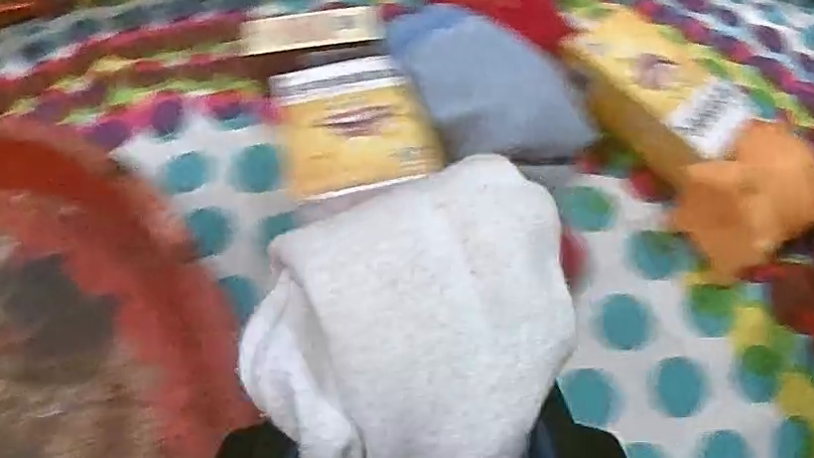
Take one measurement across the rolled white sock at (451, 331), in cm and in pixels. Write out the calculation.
Actual size: about 6.0 cm
Endpoints: (255, 405), (567, 288)
Size in pixels = sqrt((567 - 255)^2 + (405 - 288)^2) = 333 px
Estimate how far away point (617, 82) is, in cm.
25.0
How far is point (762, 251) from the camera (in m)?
0.204
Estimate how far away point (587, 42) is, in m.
0.259
